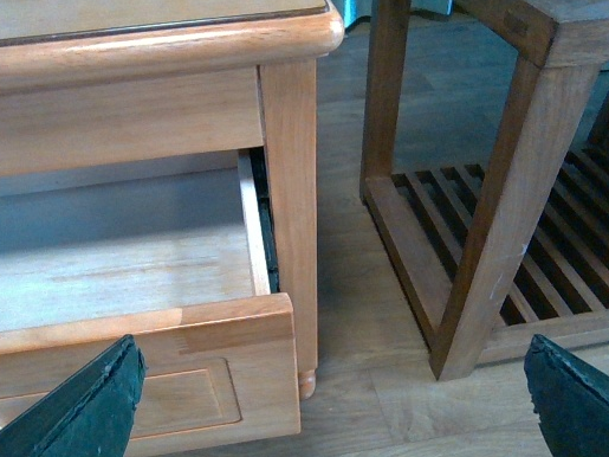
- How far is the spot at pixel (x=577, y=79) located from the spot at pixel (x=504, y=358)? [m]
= 0.41
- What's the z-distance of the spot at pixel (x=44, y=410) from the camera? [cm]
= 7
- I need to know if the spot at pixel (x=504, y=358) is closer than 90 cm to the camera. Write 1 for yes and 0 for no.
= 1
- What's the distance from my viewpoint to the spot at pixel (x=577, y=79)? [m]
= 0.35
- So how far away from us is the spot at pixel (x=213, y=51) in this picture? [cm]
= 27
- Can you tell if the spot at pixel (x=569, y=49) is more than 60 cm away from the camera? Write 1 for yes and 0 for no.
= 0
